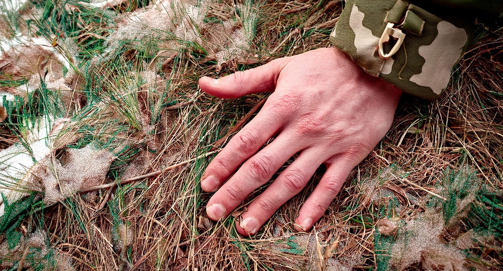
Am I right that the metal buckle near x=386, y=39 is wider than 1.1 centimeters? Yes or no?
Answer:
yes
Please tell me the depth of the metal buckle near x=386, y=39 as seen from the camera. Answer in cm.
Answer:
Roughly 41.4 centimeters.
